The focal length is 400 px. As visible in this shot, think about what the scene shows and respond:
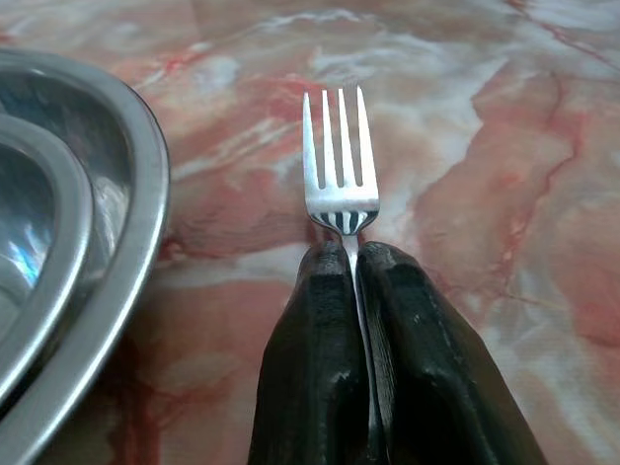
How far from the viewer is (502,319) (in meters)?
0.115

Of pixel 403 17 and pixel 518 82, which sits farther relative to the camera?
pixel 403 17

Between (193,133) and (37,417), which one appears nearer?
(37,417)

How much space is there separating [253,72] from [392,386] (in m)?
0.191

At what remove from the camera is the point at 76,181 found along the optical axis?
0.095 meters

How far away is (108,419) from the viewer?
10.0cm

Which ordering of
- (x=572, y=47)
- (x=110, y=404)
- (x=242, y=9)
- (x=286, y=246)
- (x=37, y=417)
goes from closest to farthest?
(x=37, y=417), (x=110, y=404), (x=286, y=246), (x=572, y=47), (x=242, y=9)

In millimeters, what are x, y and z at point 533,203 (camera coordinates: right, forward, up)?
(82, 145, 11)

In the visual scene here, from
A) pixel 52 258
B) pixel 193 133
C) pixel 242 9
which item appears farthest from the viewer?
pixel 242 9

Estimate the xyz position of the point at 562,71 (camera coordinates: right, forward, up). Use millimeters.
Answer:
(137, 212, 87)

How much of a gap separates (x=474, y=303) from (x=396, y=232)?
0.033 meters

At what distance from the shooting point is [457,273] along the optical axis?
0.125 m

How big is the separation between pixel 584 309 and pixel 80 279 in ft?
0.437

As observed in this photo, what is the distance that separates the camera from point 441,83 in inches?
8.00

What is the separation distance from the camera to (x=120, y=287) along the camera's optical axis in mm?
73

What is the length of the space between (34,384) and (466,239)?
4.79 inches

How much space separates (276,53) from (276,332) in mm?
198

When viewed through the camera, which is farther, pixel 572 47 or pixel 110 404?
pixel 572 47

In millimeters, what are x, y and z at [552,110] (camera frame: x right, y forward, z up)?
(115, 187, 58)

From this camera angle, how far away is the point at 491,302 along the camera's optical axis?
0.118m

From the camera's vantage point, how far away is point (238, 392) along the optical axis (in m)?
0.103

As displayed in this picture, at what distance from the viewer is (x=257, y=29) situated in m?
0.251

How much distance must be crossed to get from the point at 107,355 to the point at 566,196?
15.7 cm
